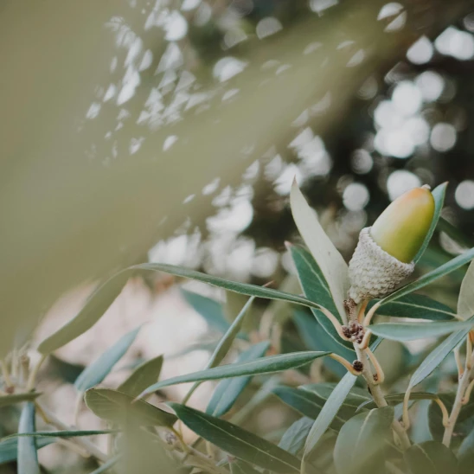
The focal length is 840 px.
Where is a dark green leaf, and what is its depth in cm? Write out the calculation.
Location: (245, 368)
Edge pixels: (139, 394), (328, 353)
Size in pixels = √((328 - 139)² + (394 - 353)²) = 193 px
True size ≈ 4.1 cm
Depth = focal length · true size / size in pixels = 840 · 4.1 / 193 = 17.8 cm
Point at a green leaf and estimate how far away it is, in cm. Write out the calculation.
Location: (118, 284)
Edge pixels: (38, 346), (318, 304)
Size in pixels = √((318 - 38)² + (346 - 304)²) = 283 px
True size ≈ 6.9 cm
Depth = focal length · true size / size in pixels = 840 · 6.9 / 283 = 20.5 cm
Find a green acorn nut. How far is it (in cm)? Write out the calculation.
Location: (391, 246)
Edge pixels: (354, 301), (428, 188)
Size in pixels = √((428 - 354)² + (301 - 188)²) = 135 px
True size ≈ 2.9 cm
Depth = focal length · true size / size in pixels = 840 · 2.9 / 135 = 18.0 cm
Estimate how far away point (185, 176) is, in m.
0.097
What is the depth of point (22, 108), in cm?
9.1
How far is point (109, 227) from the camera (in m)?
0.091
